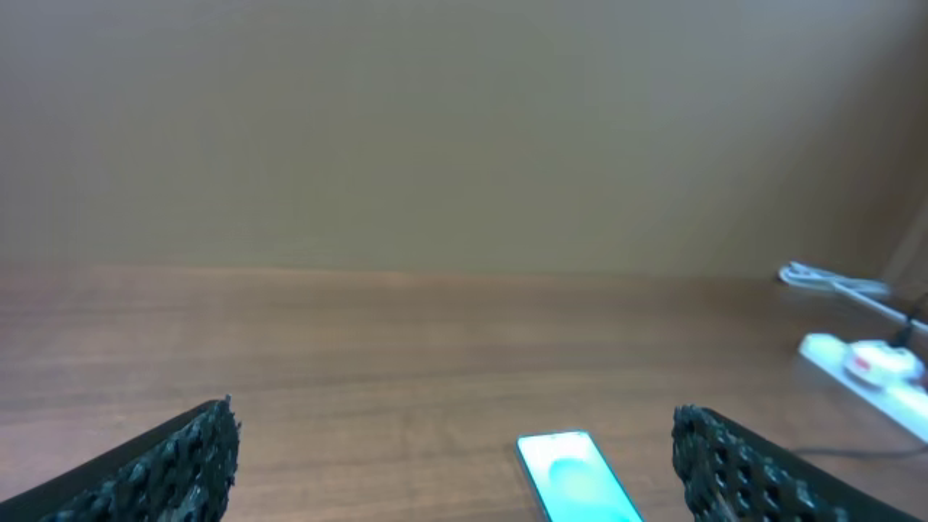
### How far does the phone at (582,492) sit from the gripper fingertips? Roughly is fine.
About 30 cm from the phone at (582,492).

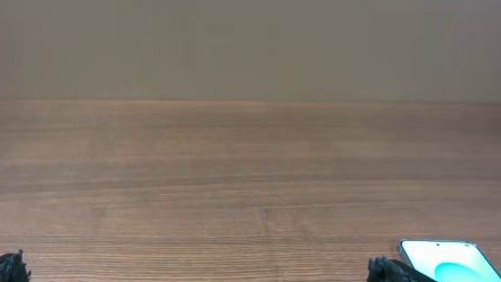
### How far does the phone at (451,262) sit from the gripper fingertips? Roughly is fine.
About 32 cm from the phone at (451,262).

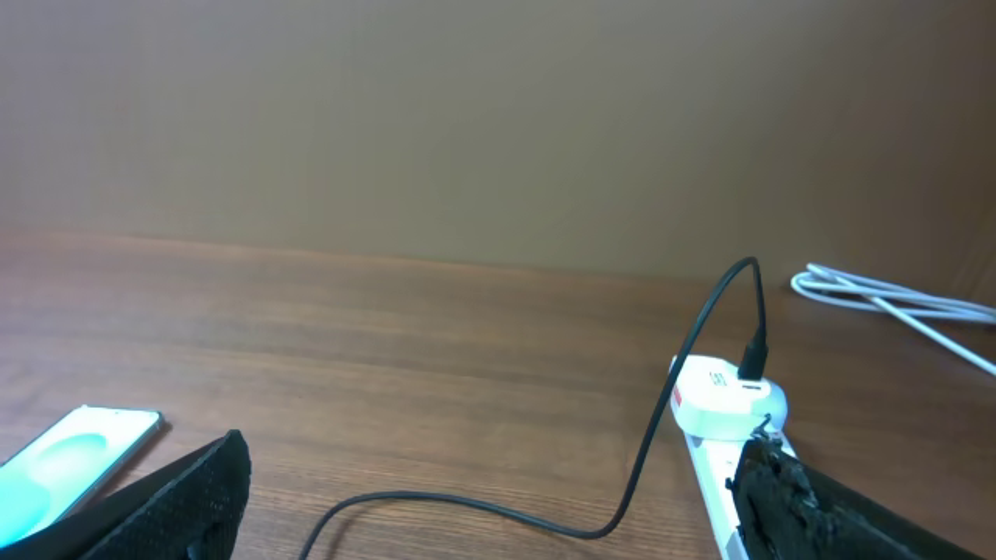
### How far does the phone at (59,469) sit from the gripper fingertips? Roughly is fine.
About 36 cm from the phone at (59,469).

